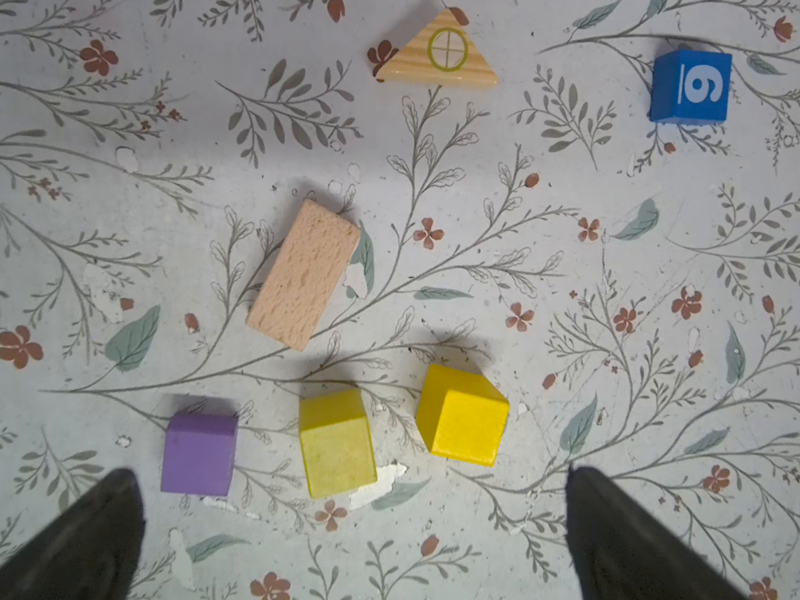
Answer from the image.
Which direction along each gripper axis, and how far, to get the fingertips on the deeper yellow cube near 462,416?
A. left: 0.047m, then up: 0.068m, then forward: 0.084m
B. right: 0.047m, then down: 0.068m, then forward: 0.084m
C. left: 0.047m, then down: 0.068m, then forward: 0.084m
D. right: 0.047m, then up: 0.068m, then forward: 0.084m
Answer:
B
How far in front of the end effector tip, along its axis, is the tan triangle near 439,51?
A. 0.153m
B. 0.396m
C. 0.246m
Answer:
A
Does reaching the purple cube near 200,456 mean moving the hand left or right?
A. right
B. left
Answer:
B
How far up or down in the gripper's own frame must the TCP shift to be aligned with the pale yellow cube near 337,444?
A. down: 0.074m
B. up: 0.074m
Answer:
A
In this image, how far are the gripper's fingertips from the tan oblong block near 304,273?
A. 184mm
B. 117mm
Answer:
B
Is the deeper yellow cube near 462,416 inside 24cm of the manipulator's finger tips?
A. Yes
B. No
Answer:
A
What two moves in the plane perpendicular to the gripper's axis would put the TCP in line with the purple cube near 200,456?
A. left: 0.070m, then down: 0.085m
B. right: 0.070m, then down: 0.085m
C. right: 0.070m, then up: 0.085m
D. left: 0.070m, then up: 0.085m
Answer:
A
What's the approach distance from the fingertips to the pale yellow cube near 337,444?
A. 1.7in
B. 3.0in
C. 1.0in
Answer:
B
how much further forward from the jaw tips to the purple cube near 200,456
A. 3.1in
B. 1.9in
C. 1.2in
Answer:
A
